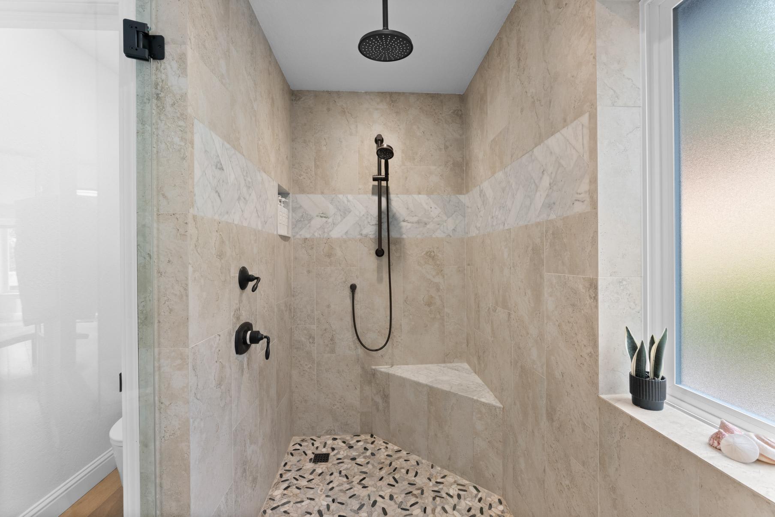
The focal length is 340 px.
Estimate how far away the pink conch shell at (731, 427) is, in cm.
79.9
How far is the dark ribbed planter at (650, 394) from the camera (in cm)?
99.8
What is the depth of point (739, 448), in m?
0.745
